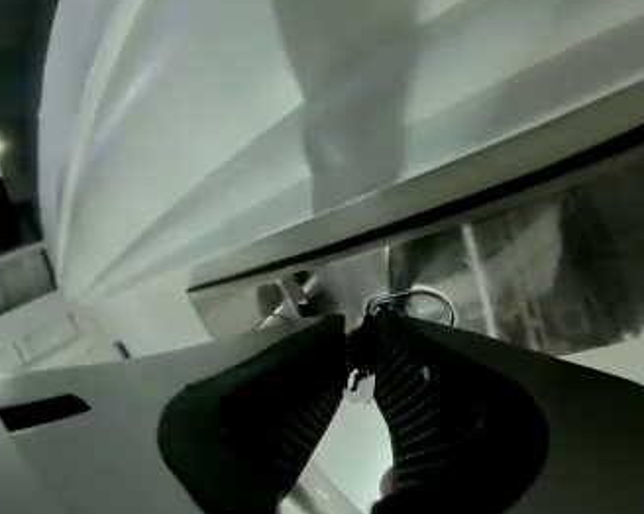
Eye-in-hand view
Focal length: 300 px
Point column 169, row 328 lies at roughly 34.4 centimetres from the camera.
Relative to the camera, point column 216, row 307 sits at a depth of 22.0 centimetres.
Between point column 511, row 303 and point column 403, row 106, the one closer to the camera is point column 403, row 106.
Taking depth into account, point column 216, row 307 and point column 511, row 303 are 19.0 centimetres apart.
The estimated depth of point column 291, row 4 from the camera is 5.7 centimetres.
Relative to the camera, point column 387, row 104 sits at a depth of 6.5 centimetres.
